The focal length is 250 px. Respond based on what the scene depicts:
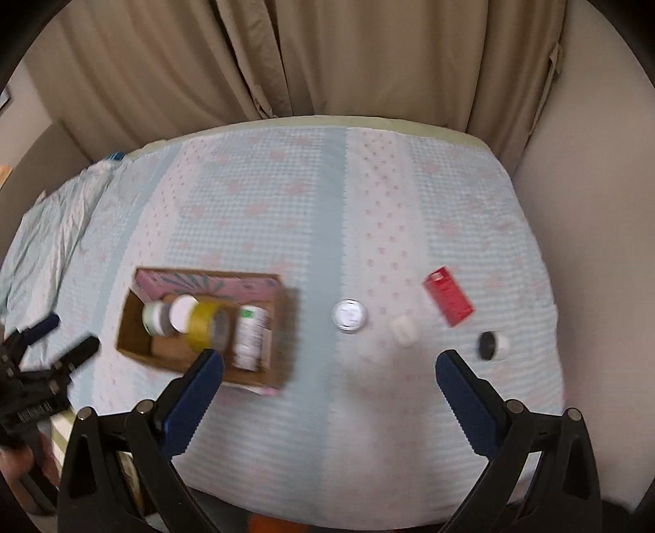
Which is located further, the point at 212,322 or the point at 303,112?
the point at 303,112

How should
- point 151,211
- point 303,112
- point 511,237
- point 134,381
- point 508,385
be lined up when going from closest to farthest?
point 508,385, point 134,381, point 511,237, point 151,211, point 303,112

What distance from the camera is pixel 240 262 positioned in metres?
0.48

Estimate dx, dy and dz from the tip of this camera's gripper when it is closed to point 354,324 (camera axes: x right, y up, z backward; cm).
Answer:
(3.8, -3.7, -25.7)

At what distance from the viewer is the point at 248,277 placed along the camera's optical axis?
36.6 centimetres

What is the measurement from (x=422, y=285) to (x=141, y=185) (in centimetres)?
88.7

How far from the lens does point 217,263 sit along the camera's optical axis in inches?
18.96

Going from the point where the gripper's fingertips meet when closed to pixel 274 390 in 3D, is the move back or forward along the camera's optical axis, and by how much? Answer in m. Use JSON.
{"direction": "forward", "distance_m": 0.224}

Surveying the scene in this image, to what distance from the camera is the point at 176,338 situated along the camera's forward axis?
0.41m

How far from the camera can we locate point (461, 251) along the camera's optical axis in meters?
0.46

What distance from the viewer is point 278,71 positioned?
24.94 inches

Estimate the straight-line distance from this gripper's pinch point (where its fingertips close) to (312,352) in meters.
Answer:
0.29

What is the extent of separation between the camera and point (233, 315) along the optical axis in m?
0.41

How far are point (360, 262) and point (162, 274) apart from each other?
14.59 inches

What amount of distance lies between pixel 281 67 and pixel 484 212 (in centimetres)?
77.7

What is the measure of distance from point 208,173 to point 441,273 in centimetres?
64.1

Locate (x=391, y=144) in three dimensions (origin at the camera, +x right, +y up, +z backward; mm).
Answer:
(172, 363, -603)

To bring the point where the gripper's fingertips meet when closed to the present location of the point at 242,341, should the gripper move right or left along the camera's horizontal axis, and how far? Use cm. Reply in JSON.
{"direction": "left", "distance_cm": 13.8}

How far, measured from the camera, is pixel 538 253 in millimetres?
449

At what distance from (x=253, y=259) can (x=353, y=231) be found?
0.681ft

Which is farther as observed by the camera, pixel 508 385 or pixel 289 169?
pixel 289 169

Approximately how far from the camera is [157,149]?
714 mm

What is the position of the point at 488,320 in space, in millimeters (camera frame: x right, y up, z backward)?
(294, -79, -392)

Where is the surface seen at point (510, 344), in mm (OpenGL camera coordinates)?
(338, -125, -365)

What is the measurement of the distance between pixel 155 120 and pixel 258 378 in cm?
107.3

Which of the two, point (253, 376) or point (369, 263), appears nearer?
point (253, 376)

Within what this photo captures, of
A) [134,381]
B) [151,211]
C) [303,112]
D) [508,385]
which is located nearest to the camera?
[508,385]
